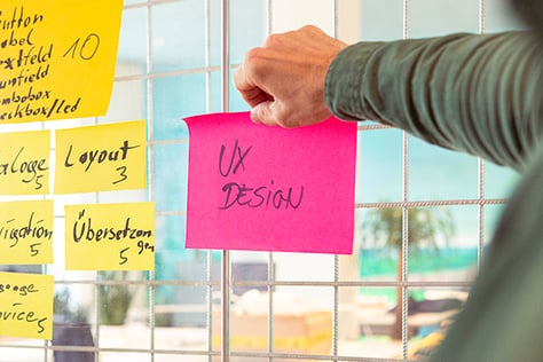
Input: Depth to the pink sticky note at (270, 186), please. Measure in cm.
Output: about 81.1 centimetres
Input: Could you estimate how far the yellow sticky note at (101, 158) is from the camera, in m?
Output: about 0.932 metres
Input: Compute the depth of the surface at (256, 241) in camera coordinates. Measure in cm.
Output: about 81.3 centimetres
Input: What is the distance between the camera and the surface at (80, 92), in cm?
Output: about 94.2 centimetres
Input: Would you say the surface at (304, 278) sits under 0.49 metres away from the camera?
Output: no
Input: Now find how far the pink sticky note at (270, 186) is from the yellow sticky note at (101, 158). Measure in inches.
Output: about 7.5 inches
